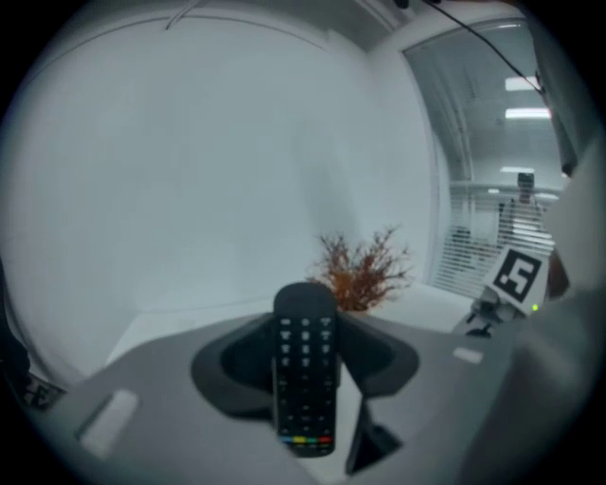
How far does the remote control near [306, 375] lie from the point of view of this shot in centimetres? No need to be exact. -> 8 cm
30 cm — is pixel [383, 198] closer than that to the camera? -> Nope
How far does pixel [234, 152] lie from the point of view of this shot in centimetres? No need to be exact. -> 38 cm
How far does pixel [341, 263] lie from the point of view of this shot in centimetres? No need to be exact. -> 33 cm
